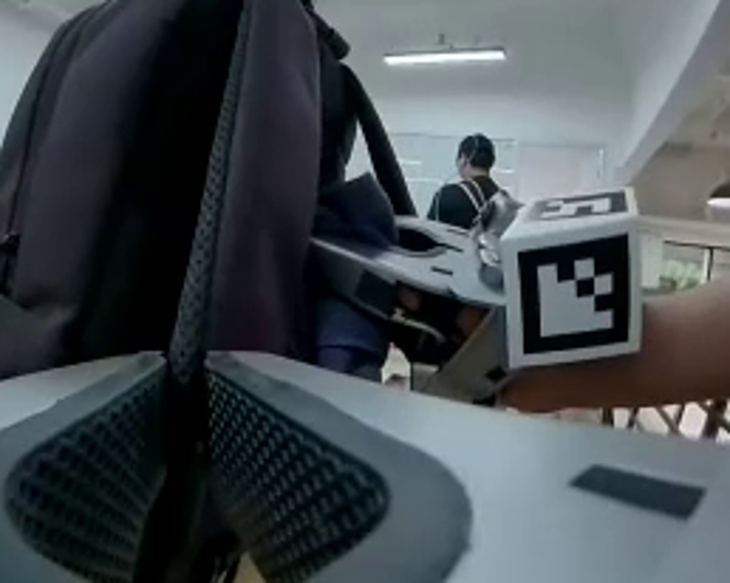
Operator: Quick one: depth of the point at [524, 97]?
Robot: 5.27 m
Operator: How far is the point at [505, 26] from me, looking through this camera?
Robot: 4.90 m
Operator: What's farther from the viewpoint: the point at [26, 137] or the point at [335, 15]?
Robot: The point at [335, 15]
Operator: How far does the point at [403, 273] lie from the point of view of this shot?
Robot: 0.24 m
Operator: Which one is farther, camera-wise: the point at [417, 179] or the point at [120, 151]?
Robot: The point at [417, 179]
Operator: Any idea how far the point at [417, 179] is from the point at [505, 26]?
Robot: 2.19 m
